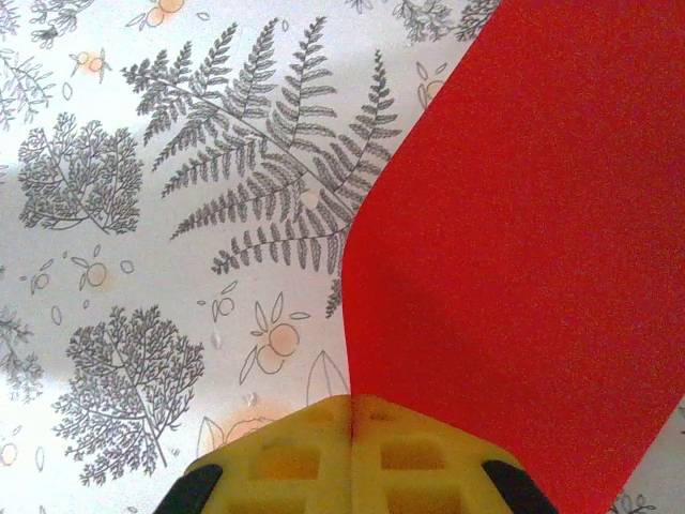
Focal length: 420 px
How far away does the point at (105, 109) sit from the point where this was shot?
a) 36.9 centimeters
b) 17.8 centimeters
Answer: b
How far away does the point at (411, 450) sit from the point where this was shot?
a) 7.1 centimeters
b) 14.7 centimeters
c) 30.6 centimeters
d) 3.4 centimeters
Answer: a
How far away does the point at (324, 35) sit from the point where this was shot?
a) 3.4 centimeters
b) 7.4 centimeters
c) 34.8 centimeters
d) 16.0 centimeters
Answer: d
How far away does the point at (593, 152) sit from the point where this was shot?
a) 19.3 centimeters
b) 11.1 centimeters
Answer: b
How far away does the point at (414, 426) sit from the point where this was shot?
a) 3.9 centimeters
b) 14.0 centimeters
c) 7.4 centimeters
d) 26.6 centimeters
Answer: c
